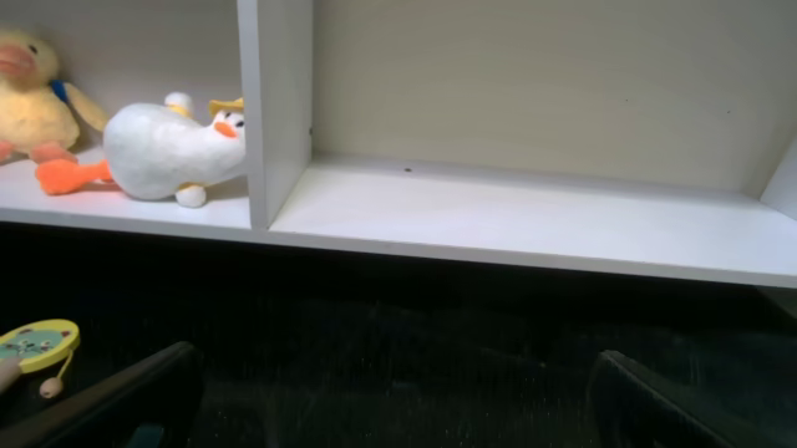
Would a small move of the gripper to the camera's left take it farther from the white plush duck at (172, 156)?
no
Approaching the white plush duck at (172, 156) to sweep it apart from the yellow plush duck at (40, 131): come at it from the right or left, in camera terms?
left
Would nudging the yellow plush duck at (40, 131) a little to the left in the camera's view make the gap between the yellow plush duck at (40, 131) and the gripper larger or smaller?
larger
